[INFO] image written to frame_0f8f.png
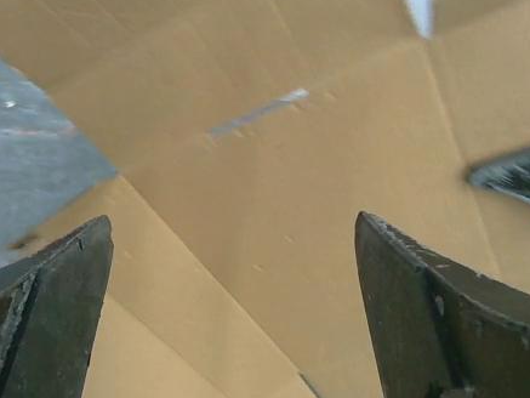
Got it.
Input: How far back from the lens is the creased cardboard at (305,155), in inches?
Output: 10.1 inches
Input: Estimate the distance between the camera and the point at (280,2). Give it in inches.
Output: 7.9 inches
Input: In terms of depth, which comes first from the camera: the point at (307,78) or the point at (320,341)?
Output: the point at (307,78)
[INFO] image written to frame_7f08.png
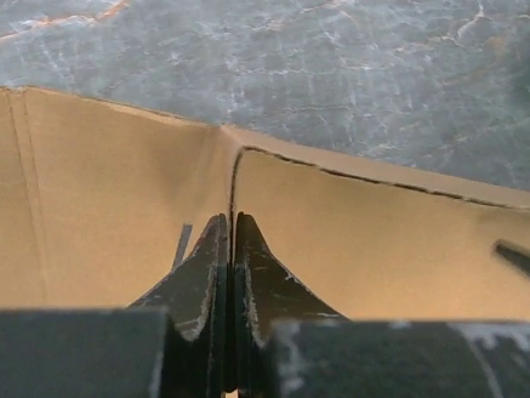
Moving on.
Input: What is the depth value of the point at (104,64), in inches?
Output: 13.9 inches
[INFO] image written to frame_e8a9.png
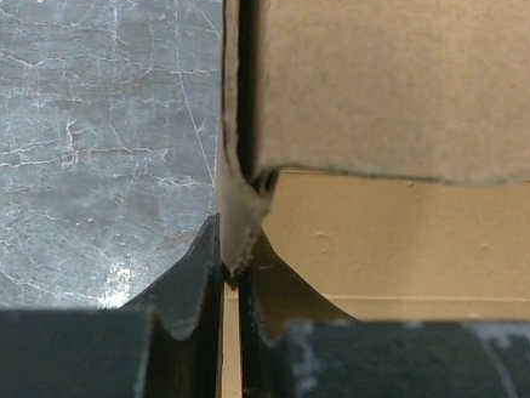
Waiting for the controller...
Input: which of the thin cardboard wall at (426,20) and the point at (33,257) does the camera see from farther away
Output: the point at (33,257)
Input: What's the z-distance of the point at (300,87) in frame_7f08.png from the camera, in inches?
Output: 14.8 inches
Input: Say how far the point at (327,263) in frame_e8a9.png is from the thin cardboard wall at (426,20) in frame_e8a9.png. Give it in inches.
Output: 6.4 inches
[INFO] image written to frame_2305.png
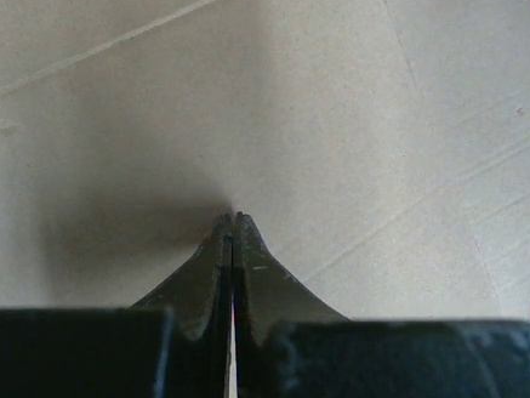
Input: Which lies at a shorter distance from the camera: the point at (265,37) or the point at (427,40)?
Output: the point at (265,37)
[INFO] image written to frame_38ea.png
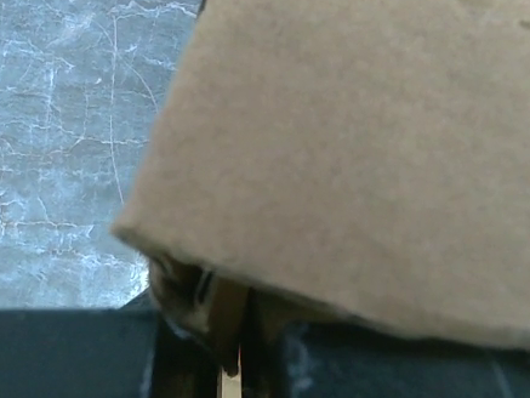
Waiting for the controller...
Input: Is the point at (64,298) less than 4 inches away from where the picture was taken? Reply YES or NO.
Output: NO
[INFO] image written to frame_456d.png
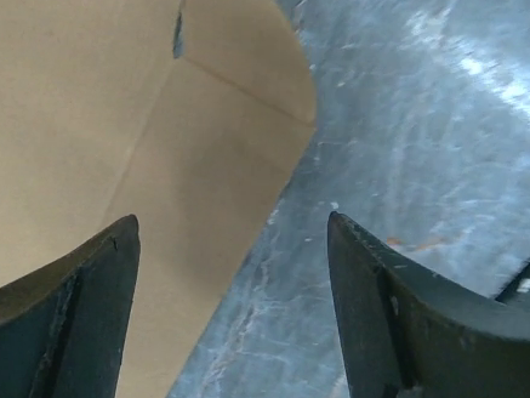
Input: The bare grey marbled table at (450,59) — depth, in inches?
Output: 6.3 inches
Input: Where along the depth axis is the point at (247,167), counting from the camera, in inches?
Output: 7.1 inches
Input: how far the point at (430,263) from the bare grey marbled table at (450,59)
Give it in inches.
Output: 2.8 inches
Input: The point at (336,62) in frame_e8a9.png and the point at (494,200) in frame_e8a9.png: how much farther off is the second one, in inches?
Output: 6.5 inches
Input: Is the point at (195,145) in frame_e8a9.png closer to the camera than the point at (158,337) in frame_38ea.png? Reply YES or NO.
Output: NO
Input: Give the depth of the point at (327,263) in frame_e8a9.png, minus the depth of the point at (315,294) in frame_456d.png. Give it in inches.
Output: 1.6 inches
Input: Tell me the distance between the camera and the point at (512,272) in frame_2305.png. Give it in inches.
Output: 8.4 inches
